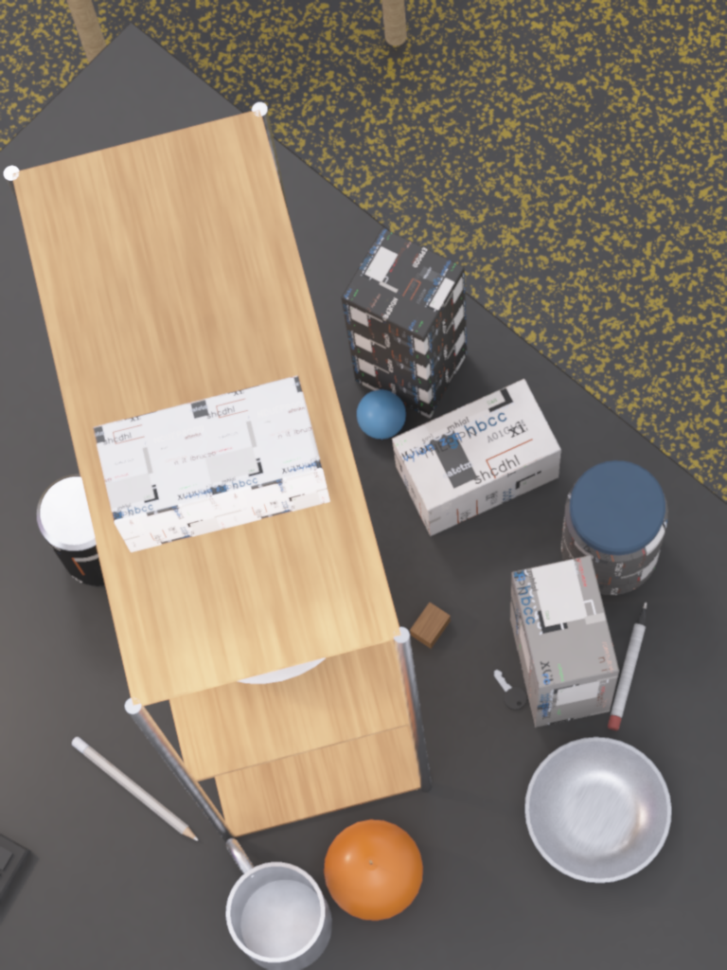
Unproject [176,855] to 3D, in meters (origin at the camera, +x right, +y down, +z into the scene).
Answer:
(-0.157, 0.311, 1.890)

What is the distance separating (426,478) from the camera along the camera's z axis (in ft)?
6.222

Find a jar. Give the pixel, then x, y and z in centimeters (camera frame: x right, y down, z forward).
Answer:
(615, 524), at (20.4, 3.2, 181.9)

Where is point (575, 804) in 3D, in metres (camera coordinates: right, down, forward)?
(0.177, 0.267, 1.881)

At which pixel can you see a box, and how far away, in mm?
[211, 464], 1356 mm

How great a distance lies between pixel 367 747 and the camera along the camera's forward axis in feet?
6.242

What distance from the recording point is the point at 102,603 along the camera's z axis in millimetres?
1960

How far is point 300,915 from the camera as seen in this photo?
1.866m

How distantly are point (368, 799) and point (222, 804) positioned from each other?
0.403 ft

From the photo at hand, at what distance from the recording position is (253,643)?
1.390m

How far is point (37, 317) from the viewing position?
2.045 meters

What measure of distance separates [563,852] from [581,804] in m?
0.044

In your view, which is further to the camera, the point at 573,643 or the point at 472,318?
the point at 472,318

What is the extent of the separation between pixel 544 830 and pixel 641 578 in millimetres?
227

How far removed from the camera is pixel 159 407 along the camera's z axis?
4.724 ft

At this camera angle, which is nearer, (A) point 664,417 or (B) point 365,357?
(B) point 365,357

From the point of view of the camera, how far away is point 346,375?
79.20 inches

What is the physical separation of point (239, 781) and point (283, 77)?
130.1 centimetres

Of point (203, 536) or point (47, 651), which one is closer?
point (203, 536)
